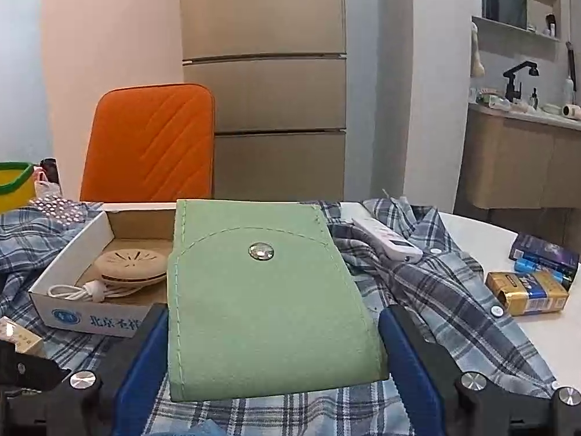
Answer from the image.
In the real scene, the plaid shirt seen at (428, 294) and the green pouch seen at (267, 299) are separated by 21.8 centimeters, point to point.
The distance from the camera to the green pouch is 12.3 centimeters.
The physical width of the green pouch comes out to 7.0 centimeters.
